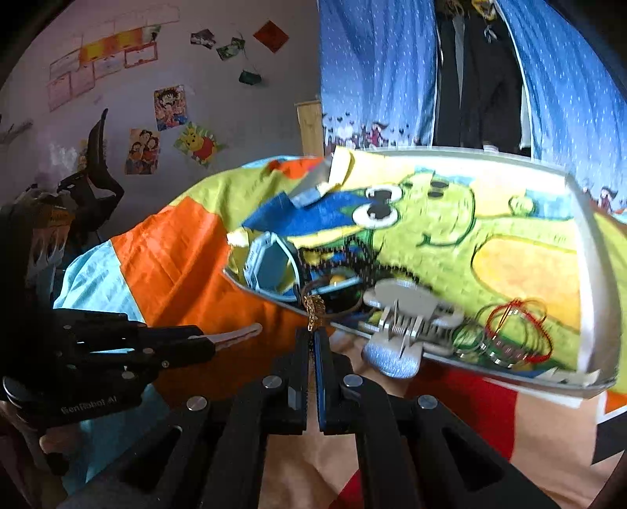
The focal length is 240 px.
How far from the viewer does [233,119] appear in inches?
67.37

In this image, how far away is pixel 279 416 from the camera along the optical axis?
0.220 feet

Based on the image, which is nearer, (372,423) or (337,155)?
(372,423)

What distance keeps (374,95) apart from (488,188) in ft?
3.087

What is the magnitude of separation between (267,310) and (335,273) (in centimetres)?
7.7

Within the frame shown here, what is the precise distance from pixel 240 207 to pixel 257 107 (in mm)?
1996

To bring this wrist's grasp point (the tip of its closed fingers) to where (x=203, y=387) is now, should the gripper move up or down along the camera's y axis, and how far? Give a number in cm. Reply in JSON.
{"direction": "down", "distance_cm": 5.3}

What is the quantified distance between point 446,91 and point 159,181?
1.960m

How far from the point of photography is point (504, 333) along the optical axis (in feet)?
0.387

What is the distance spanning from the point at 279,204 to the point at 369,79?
0.985 metres

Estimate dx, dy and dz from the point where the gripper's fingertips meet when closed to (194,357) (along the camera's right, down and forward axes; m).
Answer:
(-0.075, 0.018, 0.006)

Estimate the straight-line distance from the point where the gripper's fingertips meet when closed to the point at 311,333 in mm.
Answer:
10

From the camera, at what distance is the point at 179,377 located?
157 mm

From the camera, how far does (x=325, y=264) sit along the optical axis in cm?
20.9

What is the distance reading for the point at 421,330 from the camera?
0.113 m

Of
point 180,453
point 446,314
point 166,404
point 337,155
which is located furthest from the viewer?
point 337,155

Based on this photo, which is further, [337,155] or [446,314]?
[337,155]

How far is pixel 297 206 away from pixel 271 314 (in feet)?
0.474

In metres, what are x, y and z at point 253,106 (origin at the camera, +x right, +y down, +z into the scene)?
(-0.504, -1.506, 1.759)

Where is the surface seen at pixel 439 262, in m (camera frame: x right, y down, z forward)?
(0.108, -0.008, 0.179)

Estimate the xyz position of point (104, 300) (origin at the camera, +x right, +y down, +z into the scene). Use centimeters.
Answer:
(-27.9, 3.8, 23.7)

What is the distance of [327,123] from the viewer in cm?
105.7

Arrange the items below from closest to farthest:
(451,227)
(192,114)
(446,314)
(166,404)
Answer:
(446,314) < (166,404) < (451,227) < (192,114)

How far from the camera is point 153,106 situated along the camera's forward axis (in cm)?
121.6

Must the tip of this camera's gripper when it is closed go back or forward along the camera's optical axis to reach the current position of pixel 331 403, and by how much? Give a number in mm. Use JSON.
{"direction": "back", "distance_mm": 58}

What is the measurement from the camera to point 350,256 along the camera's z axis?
22.2 centimetres

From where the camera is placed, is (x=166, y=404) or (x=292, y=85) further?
(x=292, y=85)
